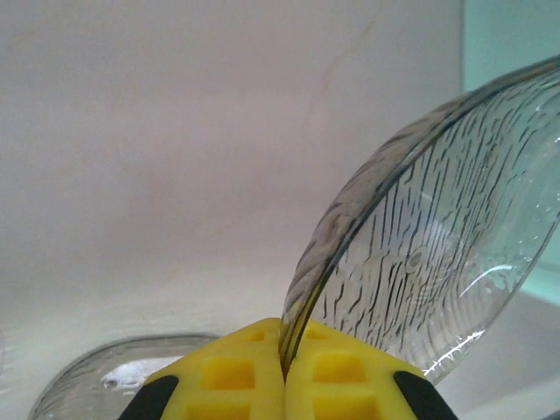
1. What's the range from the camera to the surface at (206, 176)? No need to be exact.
23 centimeters
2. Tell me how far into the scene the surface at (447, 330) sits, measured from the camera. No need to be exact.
16 centimeters
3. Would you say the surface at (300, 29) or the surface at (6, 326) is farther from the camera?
the surface at (300, 29)
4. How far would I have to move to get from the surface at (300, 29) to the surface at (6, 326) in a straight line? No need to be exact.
26 centimeters
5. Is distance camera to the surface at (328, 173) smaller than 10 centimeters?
nope
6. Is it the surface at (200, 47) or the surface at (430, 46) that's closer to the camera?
the surface at (200, 47)
